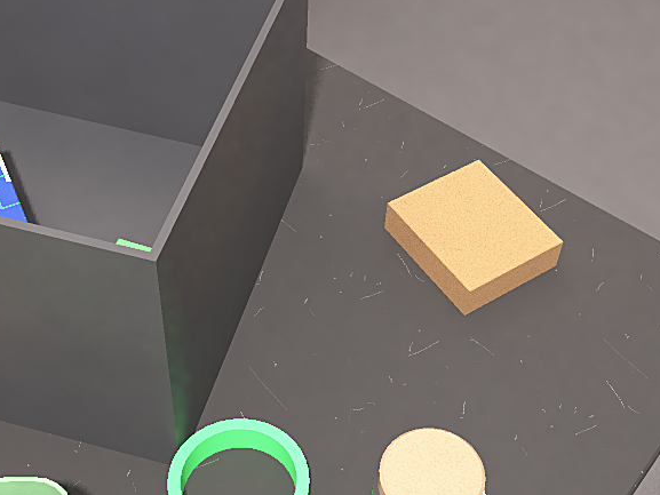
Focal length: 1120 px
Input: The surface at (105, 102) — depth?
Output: About 37.4 in.
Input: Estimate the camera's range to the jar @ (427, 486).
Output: About 24.2 in.
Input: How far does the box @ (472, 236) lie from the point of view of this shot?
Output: About 34.2 in.
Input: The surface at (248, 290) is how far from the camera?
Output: About 33.5 in.
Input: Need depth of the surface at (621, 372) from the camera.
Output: About 32.6 in.
